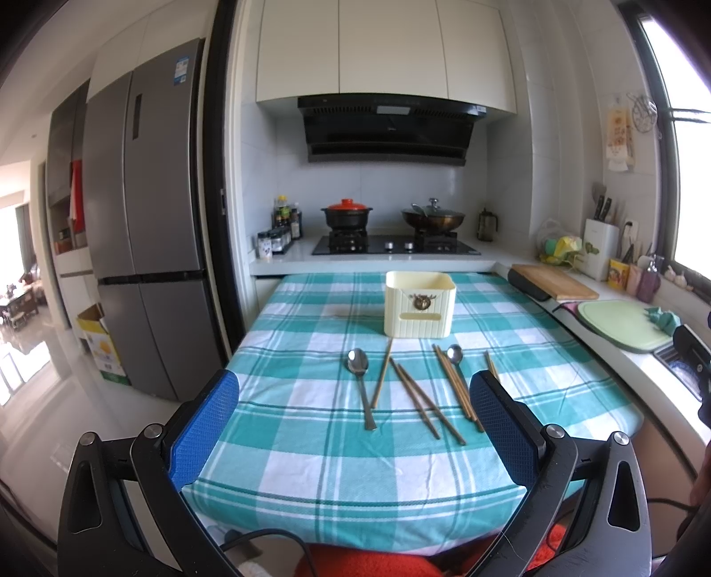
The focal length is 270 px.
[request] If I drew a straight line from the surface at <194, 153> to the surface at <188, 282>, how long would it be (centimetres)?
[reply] 53.3 cm
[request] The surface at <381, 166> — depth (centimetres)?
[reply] 145.2 cm
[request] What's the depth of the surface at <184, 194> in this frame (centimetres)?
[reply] 88.5 cm
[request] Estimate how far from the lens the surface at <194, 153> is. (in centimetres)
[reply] 82.8 cm
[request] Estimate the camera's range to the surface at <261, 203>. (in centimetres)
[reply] 120.2 cm
